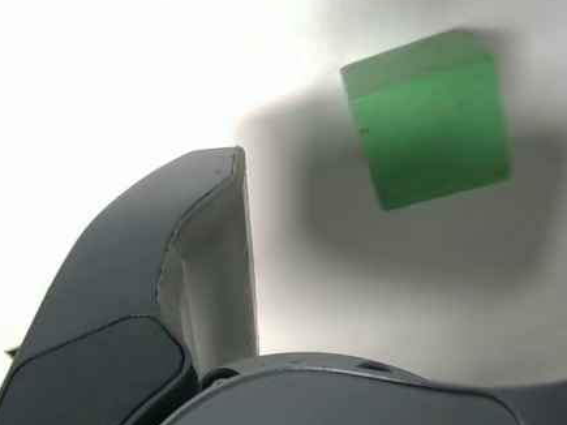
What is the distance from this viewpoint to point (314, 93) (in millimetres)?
187

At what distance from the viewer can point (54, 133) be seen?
0.643ft

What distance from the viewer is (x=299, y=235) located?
217 mm

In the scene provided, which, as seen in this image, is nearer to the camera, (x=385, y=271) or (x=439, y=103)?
(x=439, y=103)

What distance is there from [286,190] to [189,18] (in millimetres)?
75

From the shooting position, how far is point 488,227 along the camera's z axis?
0.699 feet

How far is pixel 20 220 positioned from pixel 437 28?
186 millimetres

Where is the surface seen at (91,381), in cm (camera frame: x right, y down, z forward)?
(-2.5, 2.2, 6.5)

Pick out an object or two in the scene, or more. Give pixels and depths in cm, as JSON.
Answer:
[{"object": "green cube", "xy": [429, 117], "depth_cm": 15.0}]

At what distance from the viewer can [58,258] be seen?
0.226m

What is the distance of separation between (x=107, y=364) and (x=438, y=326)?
0.653 ft

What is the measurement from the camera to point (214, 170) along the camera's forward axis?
0.349 ft

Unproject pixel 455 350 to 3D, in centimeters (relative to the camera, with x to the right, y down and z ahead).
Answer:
(8.0, 6.4, 24.7)

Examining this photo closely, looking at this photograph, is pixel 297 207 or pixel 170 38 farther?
pixel 297 207

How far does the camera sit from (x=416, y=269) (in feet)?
0.736

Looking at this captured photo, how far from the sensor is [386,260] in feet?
0.730

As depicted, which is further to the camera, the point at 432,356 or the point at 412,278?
the point at 432,356
